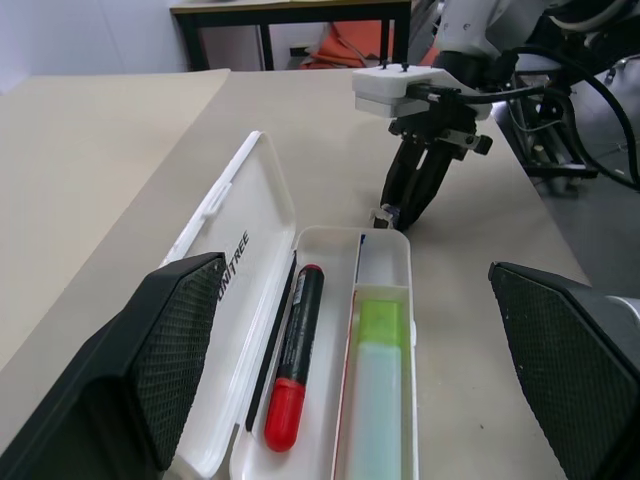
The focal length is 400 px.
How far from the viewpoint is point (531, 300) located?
8.2 centimetres

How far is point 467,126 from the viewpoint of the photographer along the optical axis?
26.9 cm

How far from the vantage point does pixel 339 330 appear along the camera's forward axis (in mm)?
250

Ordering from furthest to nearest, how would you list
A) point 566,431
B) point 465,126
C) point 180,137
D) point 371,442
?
point 180,137, point 465,126, point 371,442, point 566,431

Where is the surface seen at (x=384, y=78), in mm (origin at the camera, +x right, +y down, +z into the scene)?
(40, -100, 241)

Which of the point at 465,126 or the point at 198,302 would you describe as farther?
the point at 465,126

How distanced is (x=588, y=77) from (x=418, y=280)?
0.627 feet

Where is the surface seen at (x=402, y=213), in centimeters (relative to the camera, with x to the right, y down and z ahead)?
(6.6, -2.2, 31.7)

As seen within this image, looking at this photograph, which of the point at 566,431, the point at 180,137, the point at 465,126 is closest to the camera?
the point at 566,431

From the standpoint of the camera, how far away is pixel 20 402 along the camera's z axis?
22.9 centimetres

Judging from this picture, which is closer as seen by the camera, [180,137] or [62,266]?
[62,266]

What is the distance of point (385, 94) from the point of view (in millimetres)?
244

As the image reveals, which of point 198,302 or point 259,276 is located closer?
point 198,302

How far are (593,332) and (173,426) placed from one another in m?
0.074

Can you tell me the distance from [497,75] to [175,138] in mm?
370

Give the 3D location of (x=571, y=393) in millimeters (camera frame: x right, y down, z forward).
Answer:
(45, 27, 69)

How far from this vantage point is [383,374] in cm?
22.0

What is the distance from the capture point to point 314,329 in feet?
0.801

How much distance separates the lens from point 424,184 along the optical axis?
30.3 centimetres

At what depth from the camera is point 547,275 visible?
0.273 feet

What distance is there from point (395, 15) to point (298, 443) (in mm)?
1089

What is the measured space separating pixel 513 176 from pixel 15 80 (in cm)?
77.5

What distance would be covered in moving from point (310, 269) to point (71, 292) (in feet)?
0.605
